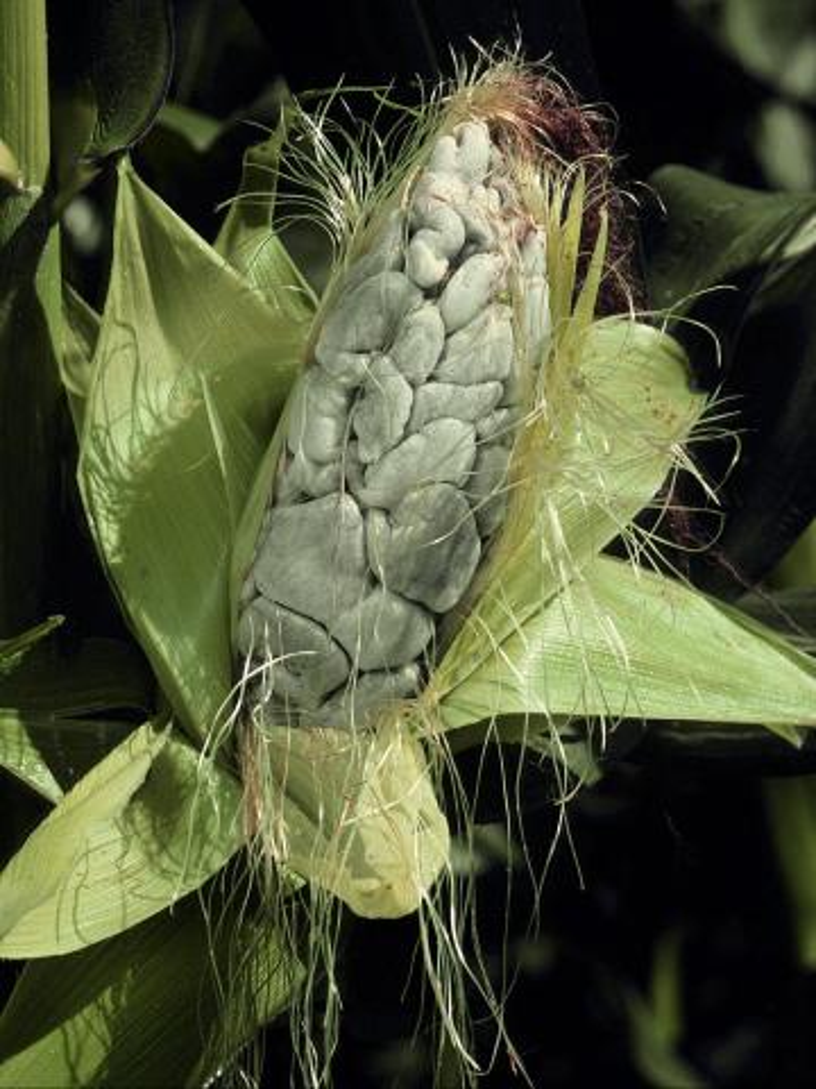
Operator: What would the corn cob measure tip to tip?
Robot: About 175 mm
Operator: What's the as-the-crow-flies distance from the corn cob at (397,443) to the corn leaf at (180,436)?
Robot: About 77 mm
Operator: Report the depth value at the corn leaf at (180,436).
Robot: About 903 mm
